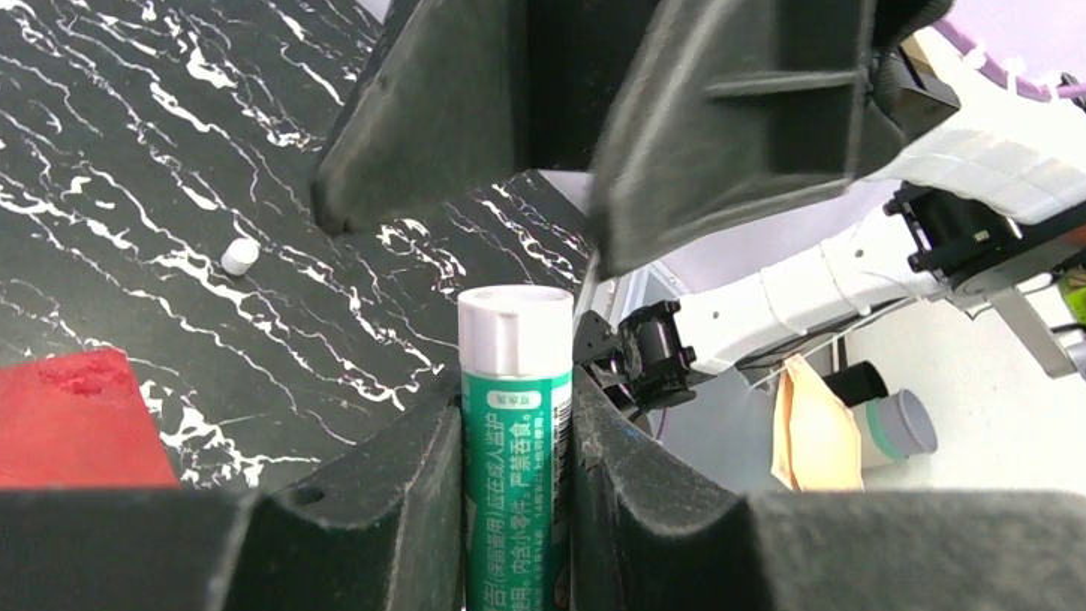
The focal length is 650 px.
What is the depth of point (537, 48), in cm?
17.1
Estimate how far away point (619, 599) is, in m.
0.062
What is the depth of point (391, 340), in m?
0.544
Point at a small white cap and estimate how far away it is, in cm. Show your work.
Location: (513, 316)
Edge pixels: (459, 330), (572, 330)
Apparent size = 572 − 459 = 113 px
Real size ≈ 1.9 cm
Distance from the camera = focal length × real size ÷ apparent size = 650 × 1.9 ÷ 113 = 10.9 cm
